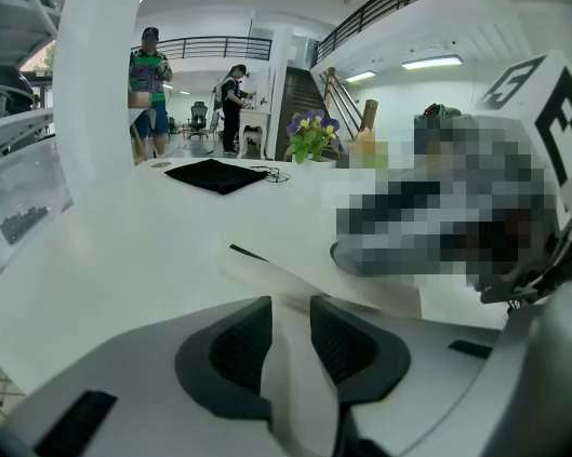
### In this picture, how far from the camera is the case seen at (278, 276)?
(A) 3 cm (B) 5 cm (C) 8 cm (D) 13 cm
(D) 13 cm

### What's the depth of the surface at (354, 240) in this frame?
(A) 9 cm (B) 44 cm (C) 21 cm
(A) 9 cm

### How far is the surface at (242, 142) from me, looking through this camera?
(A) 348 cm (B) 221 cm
(B) 221 cm

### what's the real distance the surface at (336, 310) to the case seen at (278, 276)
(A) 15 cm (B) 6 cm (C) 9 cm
(B) 6 cm

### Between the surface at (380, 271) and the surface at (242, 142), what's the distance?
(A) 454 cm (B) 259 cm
(B) 259 cm

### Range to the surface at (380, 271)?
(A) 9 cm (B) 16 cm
(A) 9 cm

